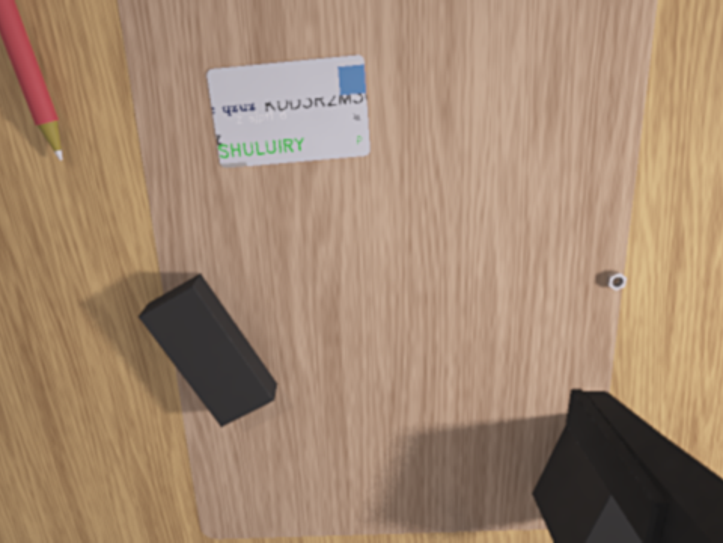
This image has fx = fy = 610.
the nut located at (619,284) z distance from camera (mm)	376
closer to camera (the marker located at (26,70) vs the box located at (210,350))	marker
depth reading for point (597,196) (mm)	360
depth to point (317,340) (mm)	385
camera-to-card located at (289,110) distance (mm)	335
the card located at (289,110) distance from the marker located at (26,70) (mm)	141
